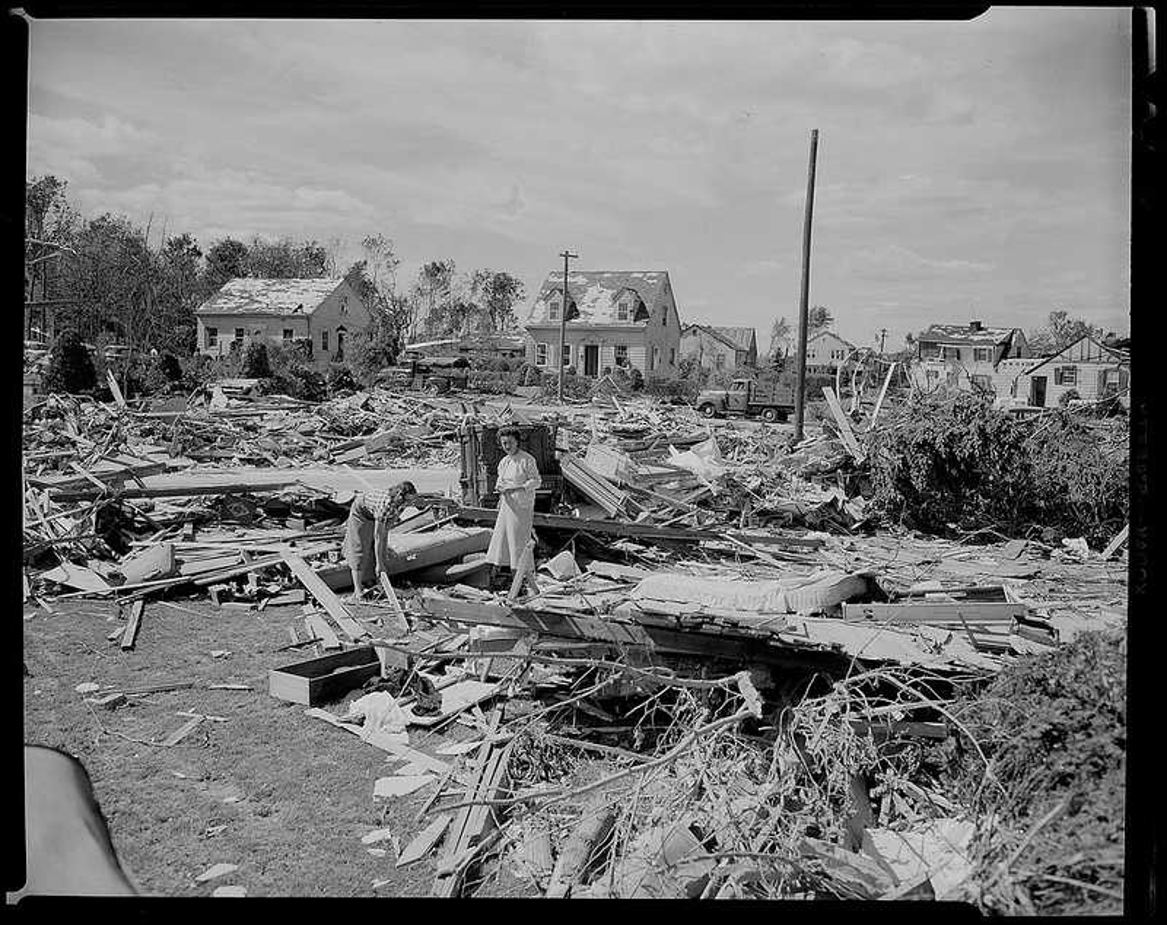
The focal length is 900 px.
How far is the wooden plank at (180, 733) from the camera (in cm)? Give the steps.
Opposite edges: (164, 748), (202, 715)
Actual span ≈ 38.5 cm
Span in pixels = √((202 - 164)² + (748 - 715)²) = 50 px
Depth = focal length × actual span / span in pixels = 900 × 38.5 / 50 = 693.0 cm
